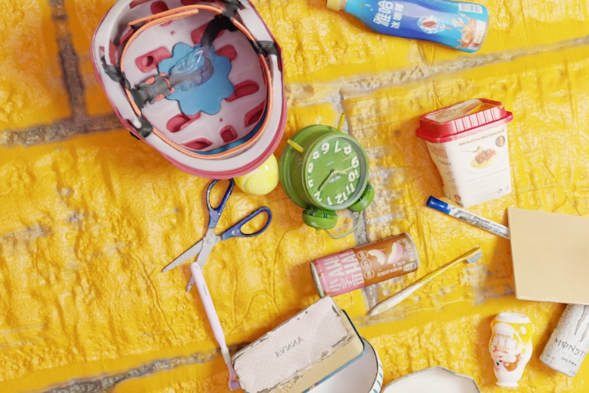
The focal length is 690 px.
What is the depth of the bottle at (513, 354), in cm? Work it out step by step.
Edges: (510, 312), (510, 387)
Real span parallel to the image plane ≈ 11.1 cm
Apparent span = 387 - 312 = 75 px
Distance = focal length · real span / apparent span = 690 · 11.1 / 75 = 102.1 cm
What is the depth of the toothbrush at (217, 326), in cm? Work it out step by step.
Edges: (193, 262), (236, 389)
Real span parallel to the image plane ≈ 18.5 cm
Apparent span = √((236 - 193)² + (389 - 262)²) = 134 px
Distance = focal length · real span / apparent span = 690 · 18.5 / 134 = 95.3 cm
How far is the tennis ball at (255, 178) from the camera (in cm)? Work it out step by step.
Edges: (236, 186), (277, 160)
Real span parallel to the image plane ≈ 6.4 cm
Apparent span = √((277 - 236)² + (186 - 160)²) = 49 px
Distance = focal length · real span / apparent span = 690 · 6.4 / 49 = 90.1 cm
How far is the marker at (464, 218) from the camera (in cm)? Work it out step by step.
Edges: (426, 200), (509, 234)
Real span parallel to the image plane ≈ 13.0 cm
Apparent span = √((509 - 426)² + (234 - 200)²) = 90 px
Distance = focal length · real span / apparent span = 690 · 13.0 / 90 = 99.7 cm
